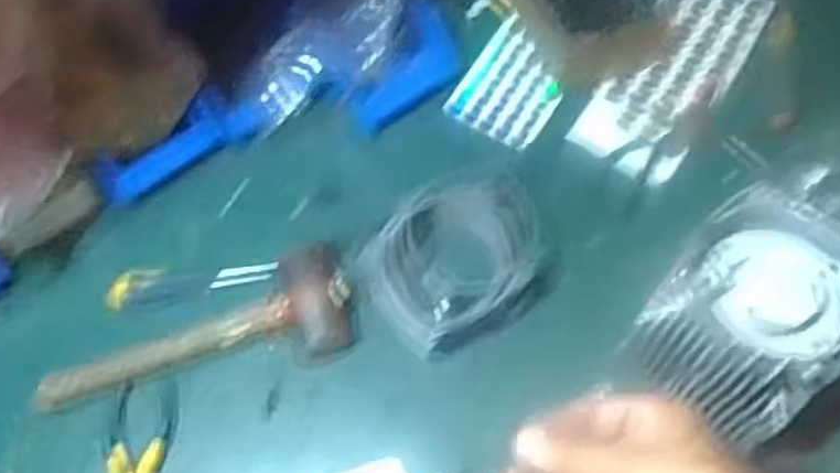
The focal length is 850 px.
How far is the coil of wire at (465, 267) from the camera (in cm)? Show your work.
Edge pixels: (368, 303), (540, 218)
Real size ≈ 17.1 cm
Apparent size = sqrt((540 - 368)^2 + (303 - 218)^2) = 192 px
Depth = focal length * real size / apparent size = 850 * 17.1 / 192 = 75.7 cm
